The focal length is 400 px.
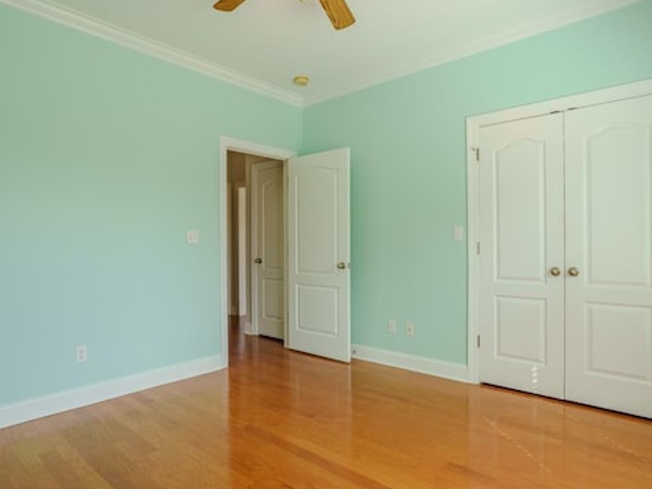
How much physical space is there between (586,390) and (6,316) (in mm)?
3874

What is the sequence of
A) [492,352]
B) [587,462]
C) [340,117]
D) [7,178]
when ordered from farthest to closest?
[340,117] > [492,352] > [7,178] > [587,462]

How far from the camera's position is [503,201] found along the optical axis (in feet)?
10.2

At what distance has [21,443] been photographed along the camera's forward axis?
234 cm

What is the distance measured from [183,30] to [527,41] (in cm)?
257

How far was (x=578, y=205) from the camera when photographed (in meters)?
2.77

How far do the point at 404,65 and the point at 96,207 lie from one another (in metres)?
2.80

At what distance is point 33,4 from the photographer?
261cm

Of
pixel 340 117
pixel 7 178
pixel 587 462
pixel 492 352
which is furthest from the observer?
pixel 340 117

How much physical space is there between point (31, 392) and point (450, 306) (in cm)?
310

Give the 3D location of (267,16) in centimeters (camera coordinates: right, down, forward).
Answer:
(-41, -160, 279)

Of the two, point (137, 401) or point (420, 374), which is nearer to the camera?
point (137, 401)

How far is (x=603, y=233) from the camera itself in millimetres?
2686

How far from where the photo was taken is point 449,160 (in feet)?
11.0

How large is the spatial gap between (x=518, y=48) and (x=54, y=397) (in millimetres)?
4152

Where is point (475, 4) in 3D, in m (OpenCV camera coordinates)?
(1.00, -1.60, 2.66)

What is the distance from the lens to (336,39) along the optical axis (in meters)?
3.13

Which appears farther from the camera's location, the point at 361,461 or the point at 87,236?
the point at 87,236

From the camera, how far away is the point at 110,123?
9.89ft

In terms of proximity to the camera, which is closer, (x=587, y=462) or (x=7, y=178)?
(x=587, y=462)

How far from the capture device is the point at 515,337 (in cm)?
308

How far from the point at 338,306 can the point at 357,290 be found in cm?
27

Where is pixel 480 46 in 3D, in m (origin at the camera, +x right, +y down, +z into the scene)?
(1.23, -1.57, 3.15)
